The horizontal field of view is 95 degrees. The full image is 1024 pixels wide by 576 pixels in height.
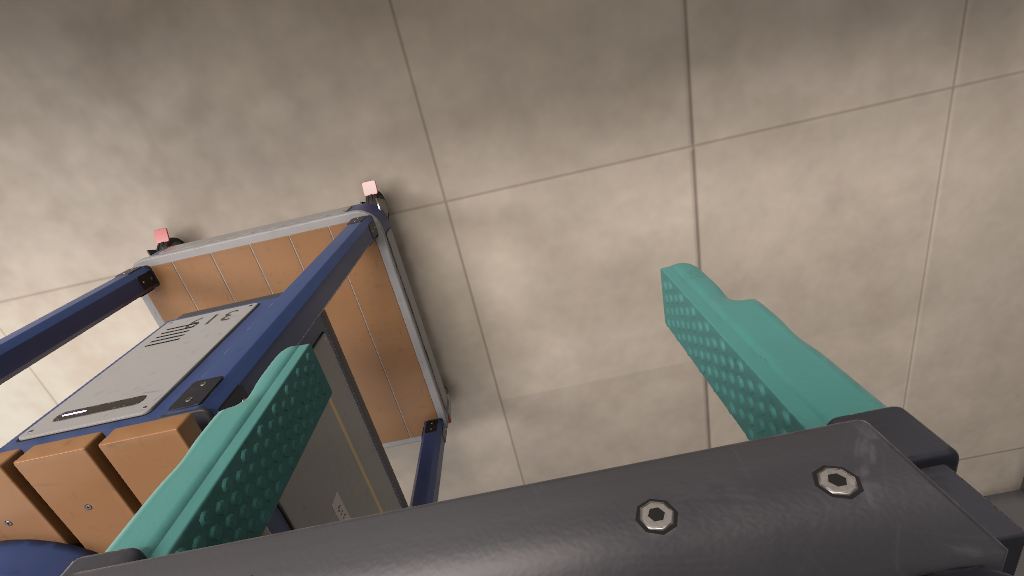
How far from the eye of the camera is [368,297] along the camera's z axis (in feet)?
3.481

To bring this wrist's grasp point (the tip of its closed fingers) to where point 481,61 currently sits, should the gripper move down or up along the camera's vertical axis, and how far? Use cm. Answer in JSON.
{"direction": "up", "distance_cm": 50.2}

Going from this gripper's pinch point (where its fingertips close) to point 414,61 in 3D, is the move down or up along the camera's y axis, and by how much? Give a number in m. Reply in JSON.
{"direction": "up", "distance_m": 0.499}

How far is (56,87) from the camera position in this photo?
1.009 metres

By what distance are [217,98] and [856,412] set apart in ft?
4.120

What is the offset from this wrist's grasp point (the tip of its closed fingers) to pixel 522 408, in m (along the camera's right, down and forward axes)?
(0.038, 0.341, 1.251)

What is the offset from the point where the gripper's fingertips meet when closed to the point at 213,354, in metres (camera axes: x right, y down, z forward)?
(-0.342, 0.063, 0.404)

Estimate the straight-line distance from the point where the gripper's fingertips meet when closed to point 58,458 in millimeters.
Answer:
419

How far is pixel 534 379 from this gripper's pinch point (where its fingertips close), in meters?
1.239

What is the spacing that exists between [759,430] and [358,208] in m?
1.016

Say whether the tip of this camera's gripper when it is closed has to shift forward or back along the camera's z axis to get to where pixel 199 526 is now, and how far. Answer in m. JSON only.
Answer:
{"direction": "back", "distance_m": 0.060}

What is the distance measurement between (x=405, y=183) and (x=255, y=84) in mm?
370

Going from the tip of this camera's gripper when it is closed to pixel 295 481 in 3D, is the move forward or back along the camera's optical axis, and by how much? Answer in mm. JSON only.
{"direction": "forward", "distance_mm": 399}

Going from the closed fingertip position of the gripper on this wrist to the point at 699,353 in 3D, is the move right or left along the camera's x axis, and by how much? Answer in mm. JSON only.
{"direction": "right", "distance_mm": 56}

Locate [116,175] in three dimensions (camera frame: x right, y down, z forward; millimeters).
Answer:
(-904, -257, 1086)

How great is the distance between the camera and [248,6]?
965mm

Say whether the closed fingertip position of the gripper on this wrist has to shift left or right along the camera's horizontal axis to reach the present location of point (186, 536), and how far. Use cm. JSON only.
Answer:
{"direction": "left", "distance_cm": 5.3}

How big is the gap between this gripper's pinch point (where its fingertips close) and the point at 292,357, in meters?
0.060

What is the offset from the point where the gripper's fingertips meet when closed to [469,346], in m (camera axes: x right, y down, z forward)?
(-0.110, 0.147, 1.158)

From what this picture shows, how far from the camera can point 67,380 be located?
129.7 centimetres
